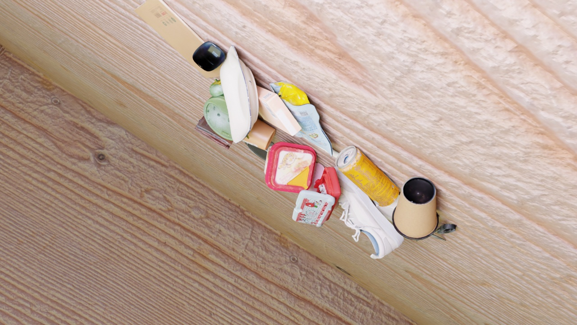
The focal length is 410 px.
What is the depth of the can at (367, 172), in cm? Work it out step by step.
Edges: (339, 152), (394, 201)
Real size ≈ 15.2 cm
Size in the image = sqrt((394 - 339)^2 + (201 - 152)^2) = 74 px
Depth = focal length * real size / size in the image = 410 * 15.2 / 74 = 84.2 cm
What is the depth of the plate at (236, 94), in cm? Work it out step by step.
Edges: (230, 46), (247, 134)
Real size ≈ 17.2 cm
Size in the image = sqrt((247 - 230)^2 + (134 - 46)^2) = 90 px
Depth = focal length * real size / size in the image = 410 * 17.2 / 90 = 78.4 cm
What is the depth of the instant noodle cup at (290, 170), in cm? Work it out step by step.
Edges: (264, 168), (315, 167)
Real size ≈ 12.4 cm
Size in the image = sqrt((315 - 264)^2 + (168 - 167)^2) = 51 px
Depth = focal length * real size / size in the image = 410 * 12.4 / 51 = 99.7 cm
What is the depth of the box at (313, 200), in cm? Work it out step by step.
Edges: (333, 168), (304, 223)
Real size ≈ 14.9 cm
Size in the image = sqrt((333 - 304)^2 + (223 - 168)^2) = 62 px
Depth = focal length * real size / size in the image = 410 * 14.9 / 62 = 98.5 cm
